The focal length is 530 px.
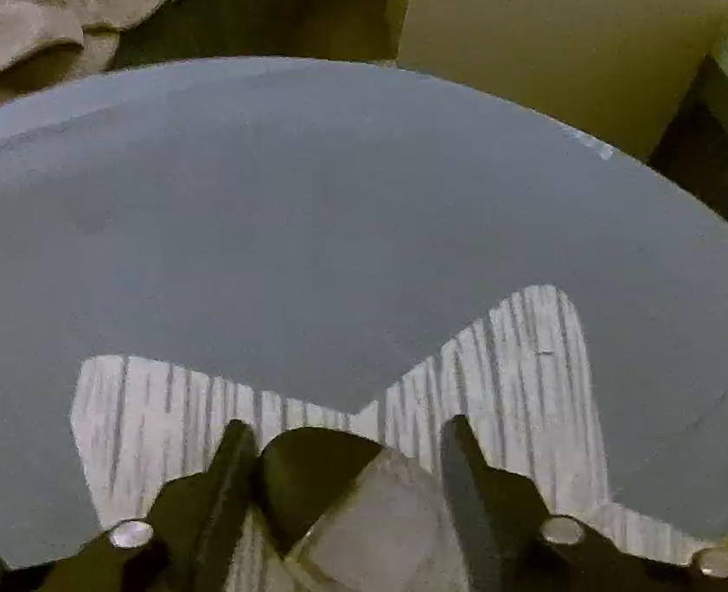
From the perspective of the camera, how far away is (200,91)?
0.20m

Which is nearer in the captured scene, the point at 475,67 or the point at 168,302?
the point at 168,302

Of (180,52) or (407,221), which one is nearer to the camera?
(407,221)

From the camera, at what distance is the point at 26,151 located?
0.17 m

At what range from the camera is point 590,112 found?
618 mm

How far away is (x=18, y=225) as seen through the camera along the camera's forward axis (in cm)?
14.8

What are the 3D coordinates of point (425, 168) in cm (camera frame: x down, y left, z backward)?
(-4.7, -2.3, -19.4)

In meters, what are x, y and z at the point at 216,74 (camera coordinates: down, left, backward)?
(-0.093, 0.061, -0.205)

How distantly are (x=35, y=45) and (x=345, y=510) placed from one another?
404 millimetres

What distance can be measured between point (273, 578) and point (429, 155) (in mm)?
155

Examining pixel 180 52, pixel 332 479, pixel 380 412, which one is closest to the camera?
pixel 332 479

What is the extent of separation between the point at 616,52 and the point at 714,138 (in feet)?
0.54

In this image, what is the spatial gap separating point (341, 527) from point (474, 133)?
165 mm

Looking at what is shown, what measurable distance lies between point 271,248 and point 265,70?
0.10 m

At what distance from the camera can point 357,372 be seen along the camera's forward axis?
0.14 metres

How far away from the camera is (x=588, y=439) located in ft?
0.47

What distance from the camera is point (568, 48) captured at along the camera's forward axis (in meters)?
0.55

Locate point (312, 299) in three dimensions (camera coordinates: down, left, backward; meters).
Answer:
(0.001, 0.015, -0.154)

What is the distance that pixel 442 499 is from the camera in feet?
0.38

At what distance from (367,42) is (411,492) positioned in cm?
132.0

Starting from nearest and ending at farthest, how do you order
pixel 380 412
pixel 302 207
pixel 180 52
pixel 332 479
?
pixel 332 479
pixel 380 412
pixel 302 207
pixel 180 52

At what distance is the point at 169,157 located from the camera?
17.5 centimetres

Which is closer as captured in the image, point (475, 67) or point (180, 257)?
point (180, 257)
